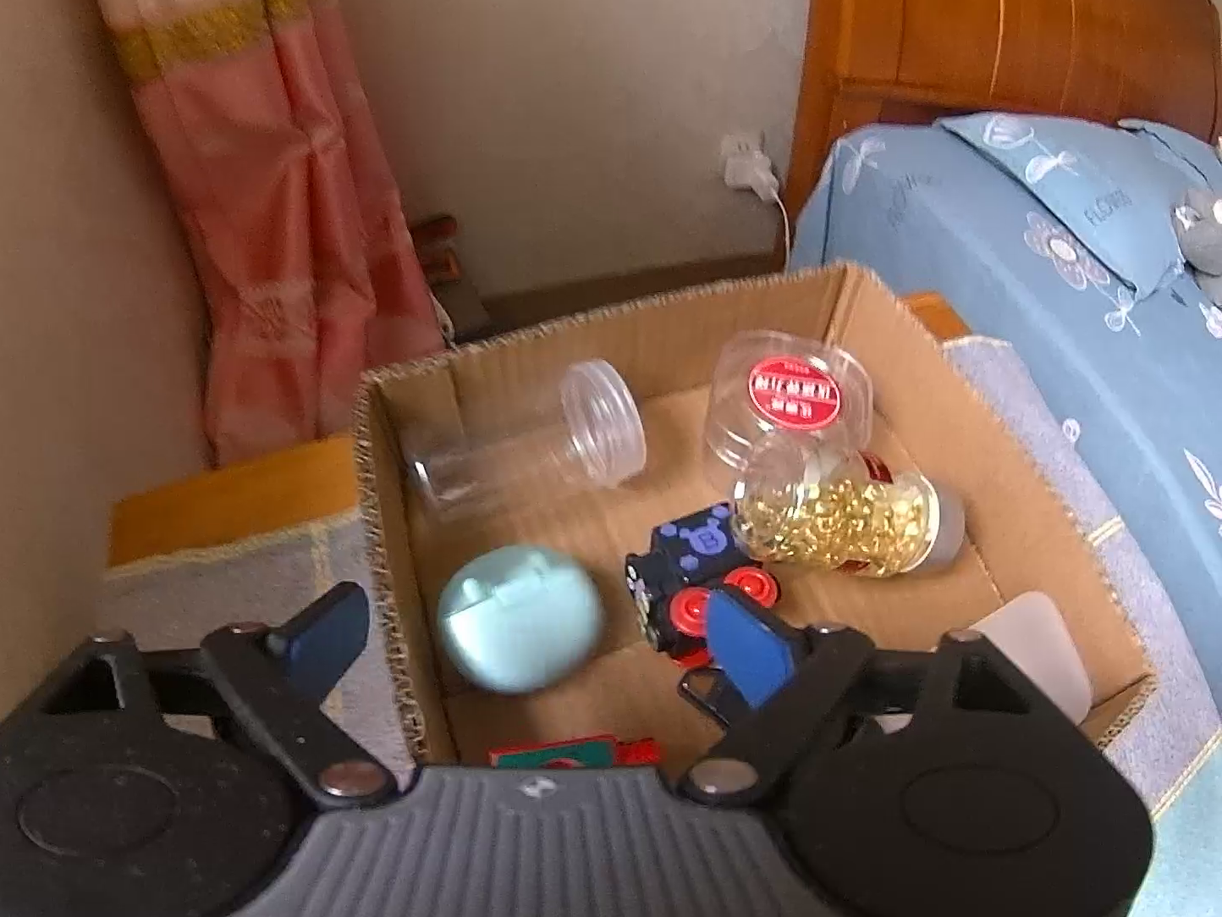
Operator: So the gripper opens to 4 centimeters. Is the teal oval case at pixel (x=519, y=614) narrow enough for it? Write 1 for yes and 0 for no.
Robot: 0
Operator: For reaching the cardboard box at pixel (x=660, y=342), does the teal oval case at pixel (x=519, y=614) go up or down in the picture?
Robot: Up.
